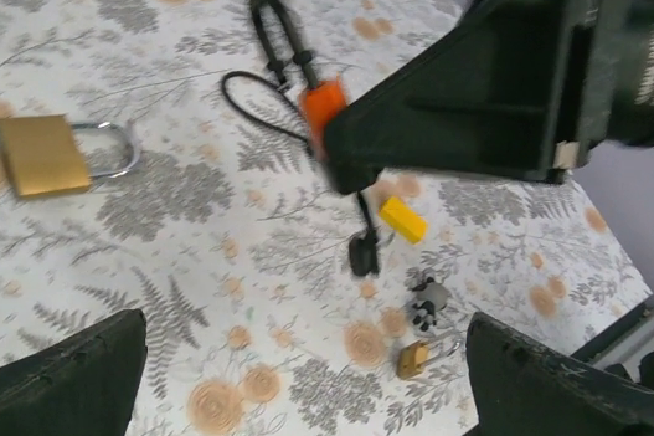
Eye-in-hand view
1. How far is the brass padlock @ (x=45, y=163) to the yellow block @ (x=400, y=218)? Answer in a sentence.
I get 324mm.
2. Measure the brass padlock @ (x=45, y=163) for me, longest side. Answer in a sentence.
I'd say 102mm.
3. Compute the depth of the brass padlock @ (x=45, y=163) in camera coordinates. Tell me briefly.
384mm from the camera.
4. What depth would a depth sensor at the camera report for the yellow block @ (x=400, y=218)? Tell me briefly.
539mm or so.
